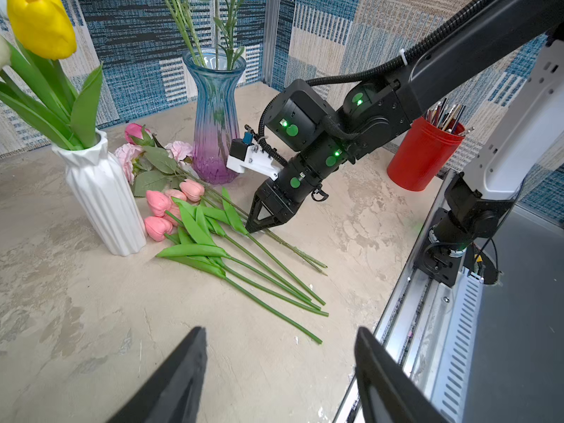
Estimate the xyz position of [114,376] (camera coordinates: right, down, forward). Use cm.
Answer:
(-19.7, 18.1, 28.3)

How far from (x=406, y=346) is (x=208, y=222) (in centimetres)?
36.4

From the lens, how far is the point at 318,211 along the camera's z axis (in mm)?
508

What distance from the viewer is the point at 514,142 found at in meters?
0.318

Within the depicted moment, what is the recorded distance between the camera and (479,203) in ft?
1.250

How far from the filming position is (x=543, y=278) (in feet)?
1.571

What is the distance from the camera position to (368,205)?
543 mm

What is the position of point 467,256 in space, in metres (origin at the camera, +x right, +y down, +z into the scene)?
(0.380, 0.086, 0.487)

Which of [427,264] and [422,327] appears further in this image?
[427,264]

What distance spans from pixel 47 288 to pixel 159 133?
39.2 cm

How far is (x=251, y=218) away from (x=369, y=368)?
32.4 cm

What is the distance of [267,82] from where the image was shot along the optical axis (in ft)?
3.222

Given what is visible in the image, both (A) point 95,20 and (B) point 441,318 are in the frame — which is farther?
(A) point 95,20

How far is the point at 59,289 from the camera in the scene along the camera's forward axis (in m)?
0.333

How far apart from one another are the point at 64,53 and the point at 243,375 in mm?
346

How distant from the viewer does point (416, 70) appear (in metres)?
0.245

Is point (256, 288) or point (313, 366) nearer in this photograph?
point (313, 366)
